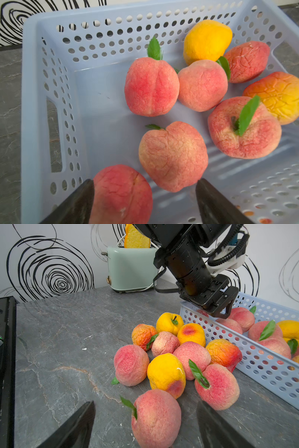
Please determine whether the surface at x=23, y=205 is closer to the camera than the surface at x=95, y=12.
Yes

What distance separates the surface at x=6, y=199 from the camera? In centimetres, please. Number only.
14

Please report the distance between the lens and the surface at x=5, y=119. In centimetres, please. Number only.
17

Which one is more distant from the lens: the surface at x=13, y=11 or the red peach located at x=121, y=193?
surface at x=13, y=11

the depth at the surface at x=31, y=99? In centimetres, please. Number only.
10

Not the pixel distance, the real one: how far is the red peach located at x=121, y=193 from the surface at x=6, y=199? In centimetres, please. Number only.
15

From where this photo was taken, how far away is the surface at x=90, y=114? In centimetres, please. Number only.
19

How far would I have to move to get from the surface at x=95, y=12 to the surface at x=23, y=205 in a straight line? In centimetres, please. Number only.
19

